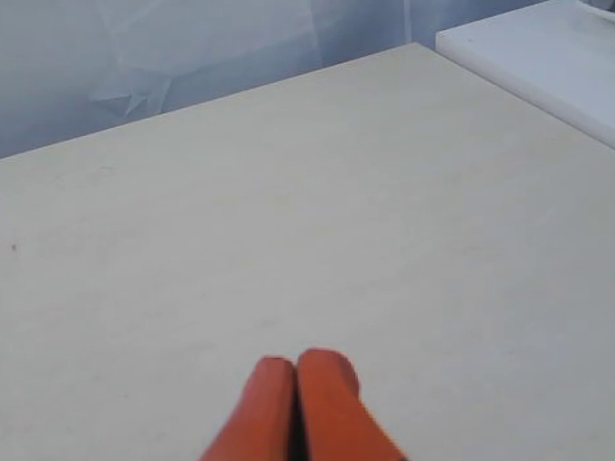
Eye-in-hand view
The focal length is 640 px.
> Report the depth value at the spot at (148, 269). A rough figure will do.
approx. 18 inches
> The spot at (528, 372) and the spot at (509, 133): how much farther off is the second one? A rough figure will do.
approx. 8 inches
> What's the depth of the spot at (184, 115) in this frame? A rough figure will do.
approx. 25 inches
